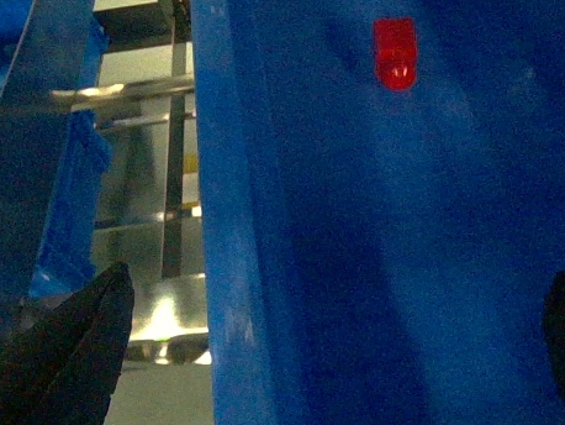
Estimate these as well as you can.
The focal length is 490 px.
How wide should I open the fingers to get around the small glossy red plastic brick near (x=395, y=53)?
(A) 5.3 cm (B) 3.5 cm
B

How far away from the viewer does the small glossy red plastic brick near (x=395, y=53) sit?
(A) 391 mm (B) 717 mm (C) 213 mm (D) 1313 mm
A

